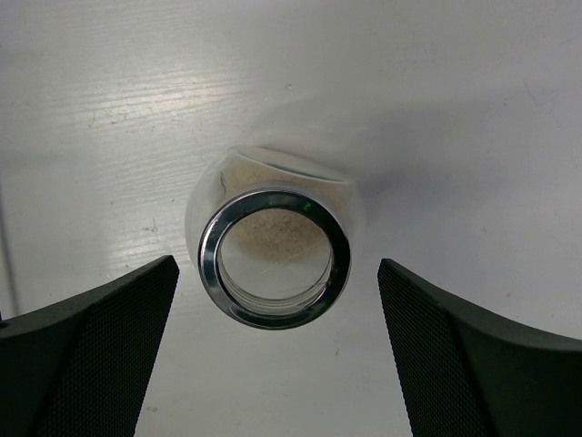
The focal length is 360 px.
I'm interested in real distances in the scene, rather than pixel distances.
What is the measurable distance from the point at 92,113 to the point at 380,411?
325 millimetres

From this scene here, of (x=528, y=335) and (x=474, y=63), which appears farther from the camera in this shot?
(x=474, y=63)

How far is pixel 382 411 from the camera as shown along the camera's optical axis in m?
0.307

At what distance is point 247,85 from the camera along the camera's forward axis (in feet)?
0.762

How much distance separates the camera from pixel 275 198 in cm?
15.3

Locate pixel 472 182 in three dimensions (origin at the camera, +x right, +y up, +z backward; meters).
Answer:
(0.131, 0.027, -0.254)

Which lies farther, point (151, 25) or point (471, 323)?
point (151, 25)

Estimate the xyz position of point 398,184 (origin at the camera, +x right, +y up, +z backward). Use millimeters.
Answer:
(78, 26, -253)

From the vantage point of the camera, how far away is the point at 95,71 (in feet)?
0.746

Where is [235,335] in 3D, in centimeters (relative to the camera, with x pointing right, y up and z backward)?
(-4.3, -9.1, -28.2)

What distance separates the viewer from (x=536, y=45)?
0.231m

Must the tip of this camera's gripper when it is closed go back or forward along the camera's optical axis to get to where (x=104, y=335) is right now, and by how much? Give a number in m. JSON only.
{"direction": "back", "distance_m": 0.055}

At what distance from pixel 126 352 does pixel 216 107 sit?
0.565ft

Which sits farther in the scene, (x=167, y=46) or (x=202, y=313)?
(x=202, y=313)

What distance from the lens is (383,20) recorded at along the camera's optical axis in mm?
224

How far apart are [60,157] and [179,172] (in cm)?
8.1

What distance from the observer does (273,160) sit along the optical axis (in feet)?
0.808

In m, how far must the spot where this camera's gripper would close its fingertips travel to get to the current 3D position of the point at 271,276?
0.122

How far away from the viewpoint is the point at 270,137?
24.2 cm

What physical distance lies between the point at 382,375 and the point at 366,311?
2.47 inches

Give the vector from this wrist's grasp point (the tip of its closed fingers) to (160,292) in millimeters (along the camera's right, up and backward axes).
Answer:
(-43, -9, 15)

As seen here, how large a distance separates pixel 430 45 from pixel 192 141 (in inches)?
6.65

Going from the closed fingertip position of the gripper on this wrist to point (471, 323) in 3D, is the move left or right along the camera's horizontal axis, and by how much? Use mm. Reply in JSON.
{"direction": "right", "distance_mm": 47}

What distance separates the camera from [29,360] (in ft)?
0.223

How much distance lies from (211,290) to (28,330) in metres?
0.088

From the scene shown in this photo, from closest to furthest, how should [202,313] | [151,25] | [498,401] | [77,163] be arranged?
[498,401]
[151,25]
[77,163]
[202,313]

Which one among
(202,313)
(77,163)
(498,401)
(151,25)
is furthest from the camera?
(202,313)
